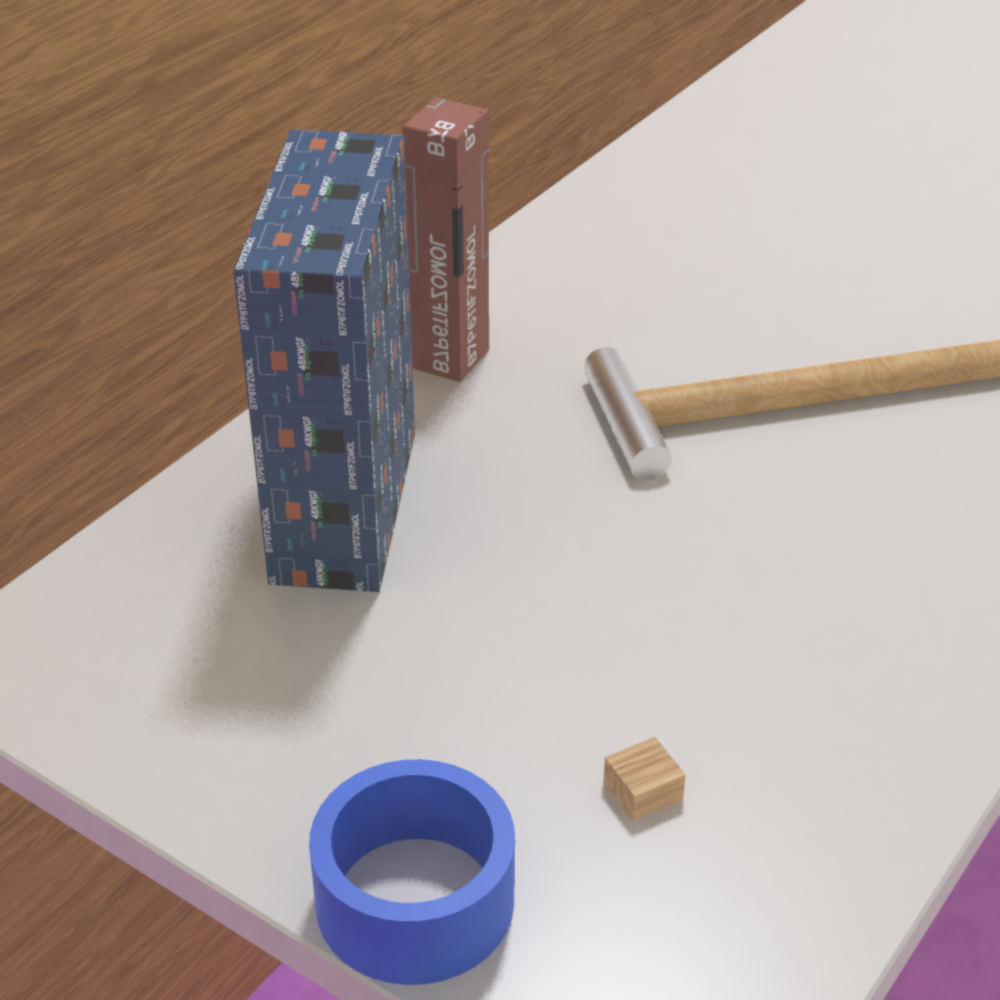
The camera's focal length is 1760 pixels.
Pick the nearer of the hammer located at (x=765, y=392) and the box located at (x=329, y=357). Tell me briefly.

The box, it seems.

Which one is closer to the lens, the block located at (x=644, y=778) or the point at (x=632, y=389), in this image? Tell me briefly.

Closer: the block located at (x=644, y=778)

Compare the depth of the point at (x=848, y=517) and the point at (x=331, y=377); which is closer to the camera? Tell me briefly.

Closer: the point at (x=331, y=377)

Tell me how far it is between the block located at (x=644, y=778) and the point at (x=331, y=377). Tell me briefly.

26.4 cm or so.

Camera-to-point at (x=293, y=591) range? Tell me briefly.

Looks like 102.2 cm.

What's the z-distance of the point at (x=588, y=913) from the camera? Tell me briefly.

Its depth is about 84.7 cm.

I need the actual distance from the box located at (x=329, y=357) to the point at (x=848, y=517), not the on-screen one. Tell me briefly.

35.1 cm

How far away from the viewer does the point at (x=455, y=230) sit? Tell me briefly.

Somewhere near 110.6 cm.

